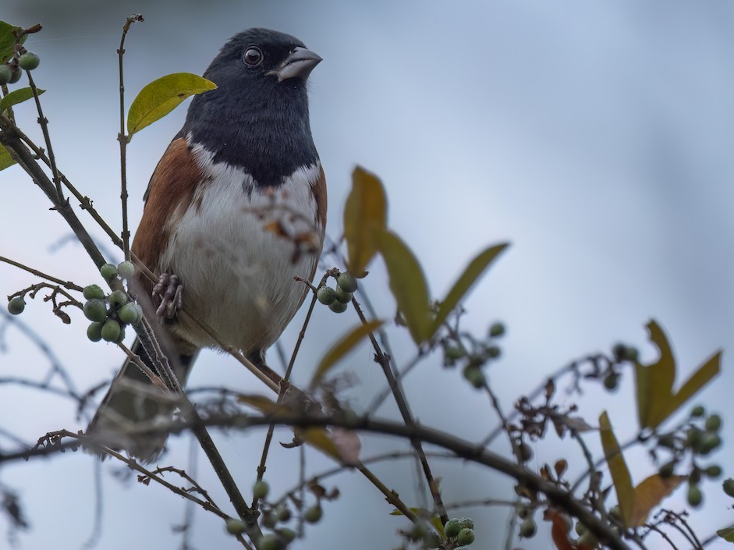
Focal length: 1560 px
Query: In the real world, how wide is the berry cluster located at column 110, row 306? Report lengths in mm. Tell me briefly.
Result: It's about 26 millimeters across.
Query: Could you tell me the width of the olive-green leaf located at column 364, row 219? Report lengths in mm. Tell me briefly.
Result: I'd estimate 14 millimeters.
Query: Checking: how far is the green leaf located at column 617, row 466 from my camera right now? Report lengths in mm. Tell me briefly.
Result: 553 millimeters.
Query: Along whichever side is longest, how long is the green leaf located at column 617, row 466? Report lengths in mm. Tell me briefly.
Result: 38 millimeters, roughly.
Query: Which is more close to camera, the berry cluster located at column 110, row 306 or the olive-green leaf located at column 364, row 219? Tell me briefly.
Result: The olive-green leaf is closest.
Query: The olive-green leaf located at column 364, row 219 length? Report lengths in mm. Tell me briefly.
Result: It's 35 millimeters long.
